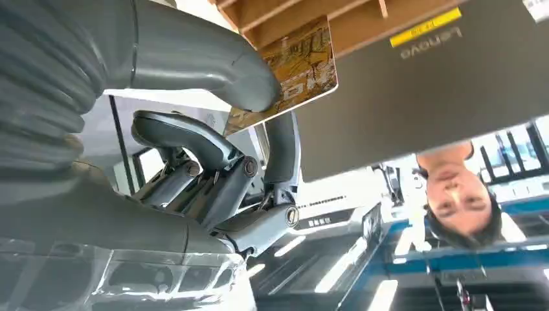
How much distance separates the camera from the spot at (114, 177) in metres?
3.70 metres.
Quick one: depth of the spot at (442, 16) in metres?
0.31 metres.
Estimate the real-world distance between the spot at (114, 177) and the spot at (442, 16). Answer in metres.
4.13 metres.
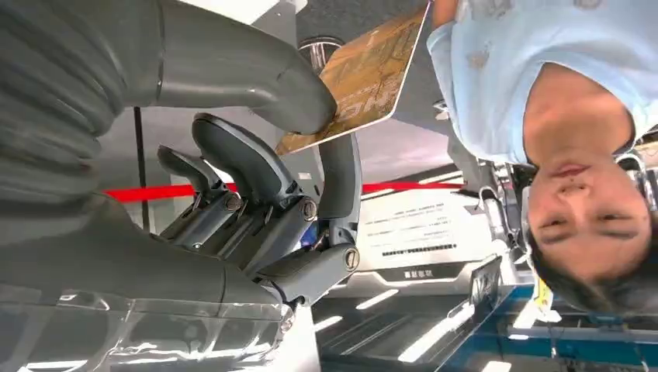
How much distance separates the camera from the spot at (496, 184) in metres?
1.76 metres.
Quick one: depth of the spot at (509, 231) in metres?
1.72 metres.
Estimate the real-world distance between the spot at (509, 231) and the spot at (505, 197). Answer in metres.
0.18 metres.
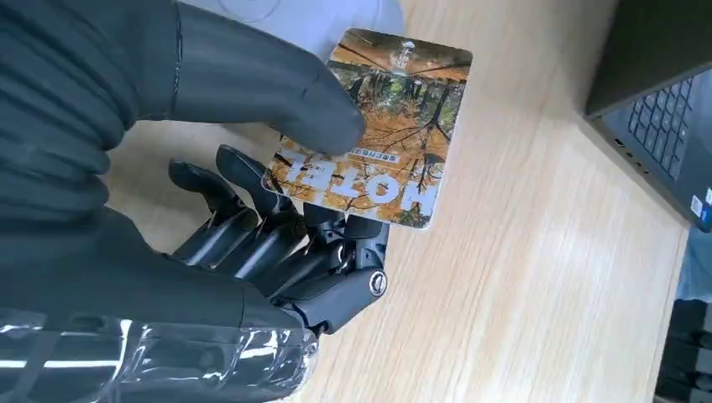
How much distance separates the camera from the spot at (674, 165) in metres?
0.36 metres.
Quick one: depth of the spot at (670, 211) in metres?
0.39 metres.
Estimate the real-world distance between the spot at (670, 211) and the spot at (674, 165). Answer in metres.
0.06 metres.
